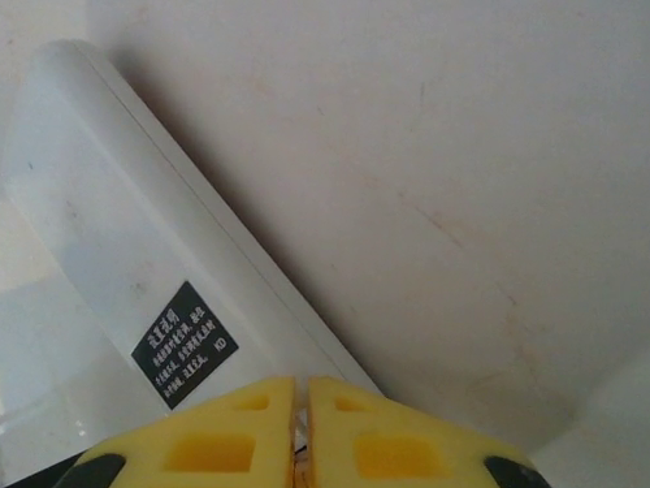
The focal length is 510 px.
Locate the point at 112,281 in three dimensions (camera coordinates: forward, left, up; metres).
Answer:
(0.118, 0.050, -0.009)

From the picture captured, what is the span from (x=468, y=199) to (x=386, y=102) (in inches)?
0.84

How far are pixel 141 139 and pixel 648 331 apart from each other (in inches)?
3.81

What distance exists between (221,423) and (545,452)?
0.055 metres

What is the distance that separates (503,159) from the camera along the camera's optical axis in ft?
0.257

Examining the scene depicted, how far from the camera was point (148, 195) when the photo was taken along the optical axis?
0.337ft

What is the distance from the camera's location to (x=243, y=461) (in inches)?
2.83

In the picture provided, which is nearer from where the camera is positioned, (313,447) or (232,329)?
(313,447)

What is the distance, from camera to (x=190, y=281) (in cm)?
10.2

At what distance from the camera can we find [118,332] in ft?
0.406

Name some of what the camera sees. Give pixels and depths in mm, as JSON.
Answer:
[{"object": "remote control", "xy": [103, 232], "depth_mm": 114}]

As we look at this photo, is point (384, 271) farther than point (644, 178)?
Yes

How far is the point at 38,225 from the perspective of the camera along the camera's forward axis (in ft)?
0.427

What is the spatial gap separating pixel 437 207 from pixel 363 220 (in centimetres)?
1.5

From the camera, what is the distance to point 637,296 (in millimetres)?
74

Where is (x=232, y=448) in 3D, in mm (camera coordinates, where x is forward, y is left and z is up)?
(72, 13, -28)

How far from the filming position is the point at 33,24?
0.143 meters

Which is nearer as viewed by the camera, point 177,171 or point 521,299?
point 521,299
